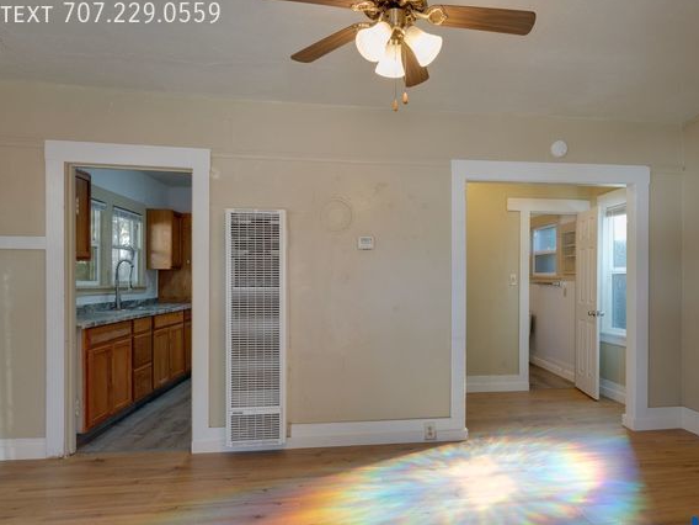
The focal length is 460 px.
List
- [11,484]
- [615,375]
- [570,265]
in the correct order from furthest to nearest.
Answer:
1. [570,265]
2. [615,375]
3. [11,484]

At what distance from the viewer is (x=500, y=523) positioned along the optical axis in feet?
7.24

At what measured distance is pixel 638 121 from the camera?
3.55m

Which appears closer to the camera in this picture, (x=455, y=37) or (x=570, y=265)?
(x=455, y=37)

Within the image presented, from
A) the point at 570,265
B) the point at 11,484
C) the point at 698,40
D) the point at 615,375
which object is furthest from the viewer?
the point at 570,265

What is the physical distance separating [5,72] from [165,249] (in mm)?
3201

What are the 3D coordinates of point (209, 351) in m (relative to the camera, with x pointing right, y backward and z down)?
(-0.97, -3.45, 0.65)

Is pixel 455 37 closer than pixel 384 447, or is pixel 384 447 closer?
pixel 455 37

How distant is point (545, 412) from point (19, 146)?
4.60 meters

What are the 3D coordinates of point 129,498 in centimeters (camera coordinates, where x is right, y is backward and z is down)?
(-122, -275, 134)

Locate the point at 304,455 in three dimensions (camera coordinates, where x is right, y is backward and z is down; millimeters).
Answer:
(-297, -3267, 1359)

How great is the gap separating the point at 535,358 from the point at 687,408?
2.89 metres

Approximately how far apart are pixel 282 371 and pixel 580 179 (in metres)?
2.74

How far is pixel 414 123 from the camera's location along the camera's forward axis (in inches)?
139

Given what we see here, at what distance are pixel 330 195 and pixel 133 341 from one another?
7.83 feet

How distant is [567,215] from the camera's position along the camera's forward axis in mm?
5488

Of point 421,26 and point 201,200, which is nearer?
point 421,26

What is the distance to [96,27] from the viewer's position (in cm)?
264

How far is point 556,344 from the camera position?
5728 millimetres

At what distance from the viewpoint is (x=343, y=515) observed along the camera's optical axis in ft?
7.85

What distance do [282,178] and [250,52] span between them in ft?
3.03

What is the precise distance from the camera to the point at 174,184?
7028 millimetres

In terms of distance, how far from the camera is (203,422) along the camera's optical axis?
342cm
